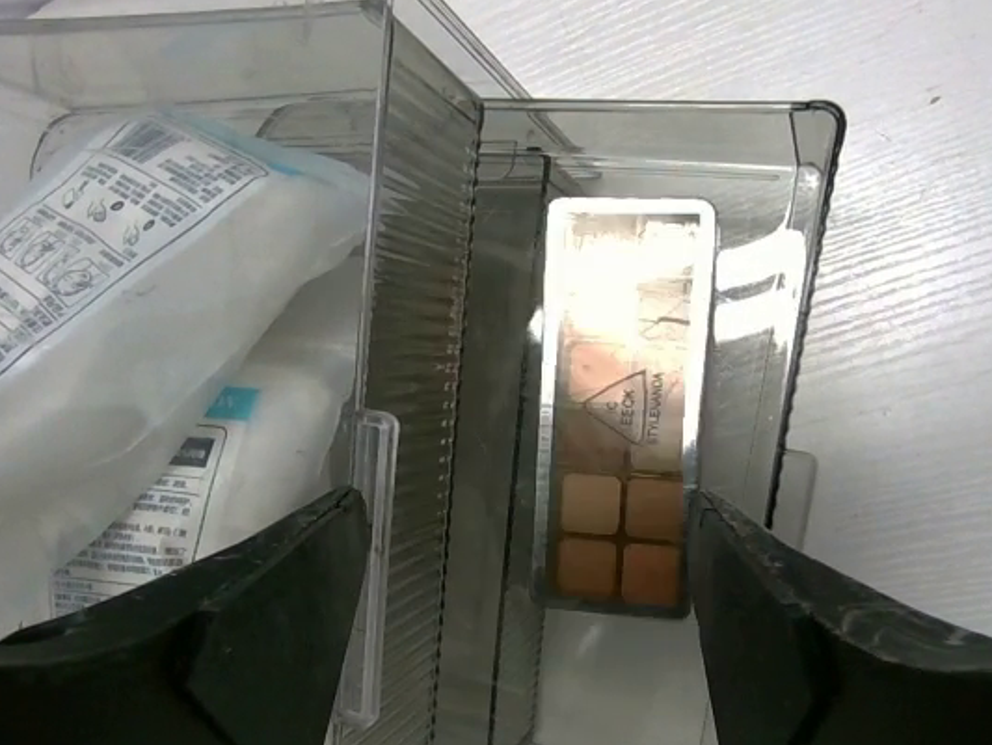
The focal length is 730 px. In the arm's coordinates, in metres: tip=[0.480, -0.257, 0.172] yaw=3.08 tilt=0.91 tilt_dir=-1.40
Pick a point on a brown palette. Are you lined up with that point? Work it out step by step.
Brown palette: pixel (618, 397)
Spot straight below the gripper: (612, 474)
Offset right in the picture: about 0.004 m
Offset up in the picture: about 0.023 m
Picture right, in the arm's axes = (cos(yaw), sin(yaw)) = (cos(3.08), sin(3.08)) = (-0.998, 0.062)
Picture up, in the arm's axes = (-sin(yaw), cos(yaw)) = (-0.062, -0.998)
Move = offset right * picture right + offset up * picture up = 0.004 * (-0.998, 0.062) + 0.023 * (-0.062, -0.998) = (-0.005, -0.023) m
Target = tip + move = (0.480, -0.257) + (-0.005, -0.023) = (0.475, -0.280) m
Distance to move = sqrt((-0.005)^2 + (-0.023)^2) = 0.024 m
Lined up (within 0.02 m)? 0.024 >= 0.02, so no
